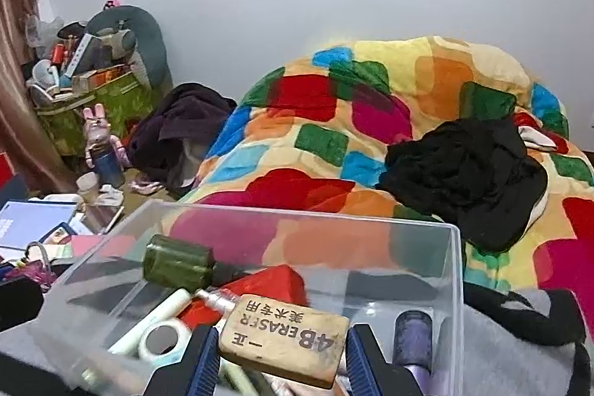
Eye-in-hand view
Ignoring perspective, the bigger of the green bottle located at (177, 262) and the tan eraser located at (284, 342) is the green bottle.
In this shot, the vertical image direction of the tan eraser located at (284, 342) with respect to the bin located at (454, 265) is down.
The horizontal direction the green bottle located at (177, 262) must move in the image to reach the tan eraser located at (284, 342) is right.
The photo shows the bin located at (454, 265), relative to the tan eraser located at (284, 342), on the right.
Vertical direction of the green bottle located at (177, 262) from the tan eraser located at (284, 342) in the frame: up
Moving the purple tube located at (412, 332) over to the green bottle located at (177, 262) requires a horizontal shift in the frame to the left.
